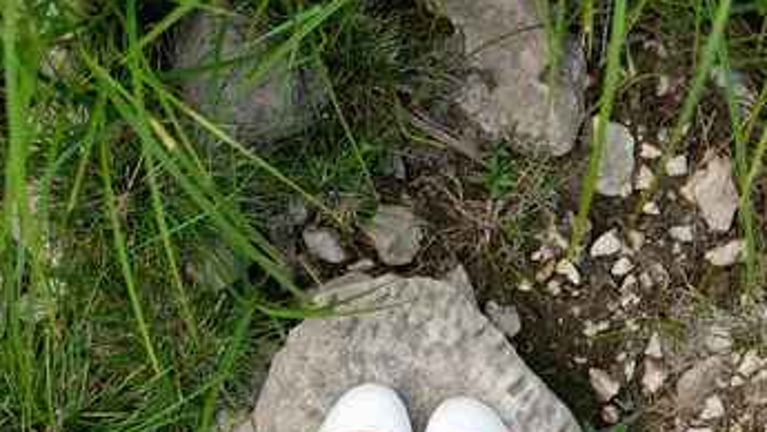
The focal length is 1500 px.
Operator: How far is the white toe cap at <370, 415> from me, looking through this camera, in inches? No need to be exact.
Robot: 48 inches
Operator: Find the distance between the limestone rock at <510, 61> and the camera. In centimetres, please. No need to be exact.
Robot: 122 centimetres
